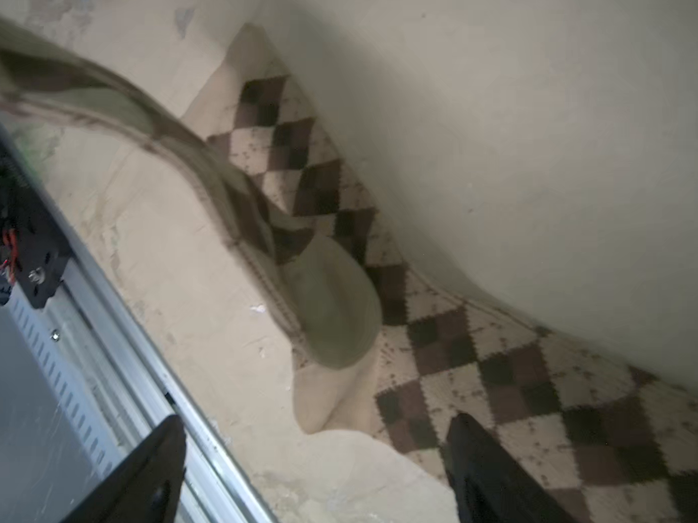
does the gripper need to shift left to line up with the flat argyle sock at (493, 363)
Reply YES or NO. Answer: NO
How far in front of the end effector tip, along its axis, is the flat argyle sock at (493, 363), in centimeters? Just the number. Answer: 4.1
